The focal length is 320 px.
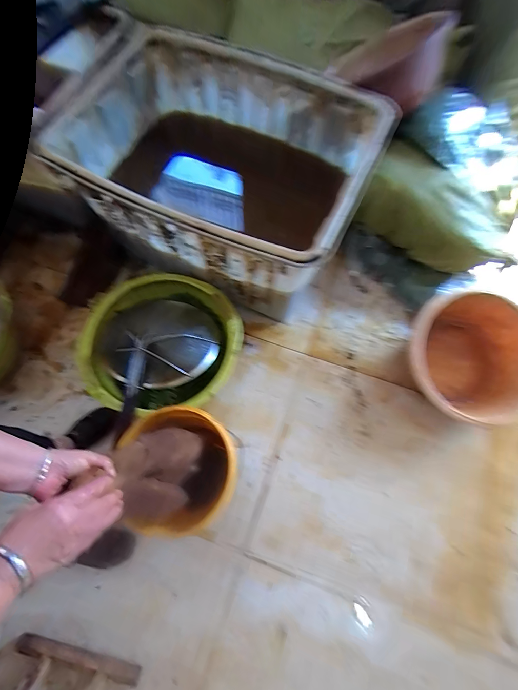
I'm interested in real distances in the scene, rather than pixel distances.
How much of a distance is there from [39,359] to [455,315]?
1303 mm

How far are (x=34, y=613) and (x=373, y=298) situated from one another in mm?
1298

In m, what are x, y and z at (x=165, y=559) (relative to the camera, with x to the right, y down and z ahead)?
(-0.246, 0.567, 0.851)

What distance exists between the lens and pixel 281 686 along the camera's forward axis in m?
0.781

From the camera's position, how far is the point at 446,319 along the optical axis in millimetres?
1029

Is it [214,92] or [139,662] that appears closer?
[139,662]

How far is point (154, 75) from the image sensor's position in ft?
3.027

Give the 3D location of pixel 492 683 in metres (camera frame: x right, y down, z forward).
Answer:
(0.559, 0.811, 0.771)

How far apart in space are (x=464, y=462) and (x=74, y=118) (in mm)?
1368

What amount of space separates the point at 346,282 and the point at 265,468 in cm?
68.3

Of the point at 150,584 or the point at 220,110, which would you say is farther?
the point at 220,110

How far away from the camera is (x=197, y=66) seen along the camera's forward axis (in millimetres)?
861

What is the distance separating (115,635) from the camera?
2.615 ft

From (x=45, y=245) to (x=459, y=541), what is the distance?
1550mm

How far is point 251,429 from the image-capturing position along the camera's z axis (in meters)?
0.954

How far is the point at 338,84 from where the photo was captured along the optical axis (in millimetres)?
797

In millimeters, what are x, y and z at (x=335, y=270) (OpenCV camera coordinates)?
(271, -262, 1138)

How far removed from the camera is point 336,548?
2.875ft

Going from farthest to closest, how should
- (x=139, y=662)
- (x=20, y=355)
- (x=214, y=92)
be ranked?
(x=20, y=355) → (x=214, y=92) → (x=139, y=662)

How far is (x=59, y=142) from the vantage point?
80.3 cm

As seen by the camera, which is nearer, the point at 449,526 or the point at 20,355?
the point at 449,526

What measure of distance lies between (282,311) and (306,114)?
1.789ft

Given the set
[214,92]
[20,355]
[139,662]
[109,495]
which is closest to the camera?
[109,495]
